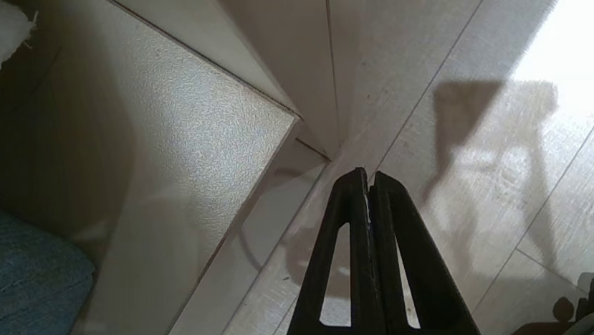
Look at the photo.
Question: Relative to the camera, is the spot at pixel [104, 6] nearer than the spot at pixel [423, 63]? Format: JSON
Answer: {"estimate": true}

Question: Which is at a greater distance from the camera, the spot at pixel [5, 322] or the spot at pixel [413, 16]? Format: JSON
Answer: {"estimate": "spot at pixel [413, 16]"}

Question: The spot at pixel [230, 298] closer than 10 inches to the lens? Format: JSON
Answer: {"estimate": false}

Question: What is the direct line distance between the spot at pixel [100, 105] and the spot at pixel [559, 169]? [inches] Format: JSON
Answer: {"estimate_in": 21.7}

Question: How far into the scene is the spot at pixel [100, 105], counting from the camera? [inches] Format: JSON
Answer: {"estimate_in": 5.8}

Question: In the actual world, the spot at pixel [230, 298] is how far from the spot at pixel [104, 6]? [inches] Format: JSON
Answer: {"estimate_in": 15.9}

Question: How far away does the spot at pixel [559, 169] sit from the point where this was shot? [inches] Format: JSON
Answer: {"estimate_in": 21.4}

